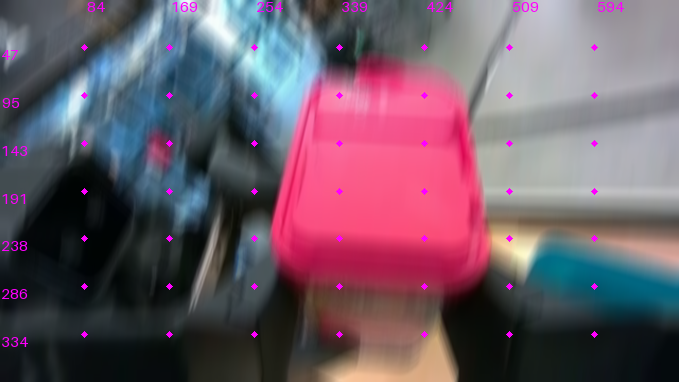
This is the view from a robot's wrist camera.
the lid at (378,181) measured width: 46 mm
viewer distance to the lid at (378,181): 80 mm
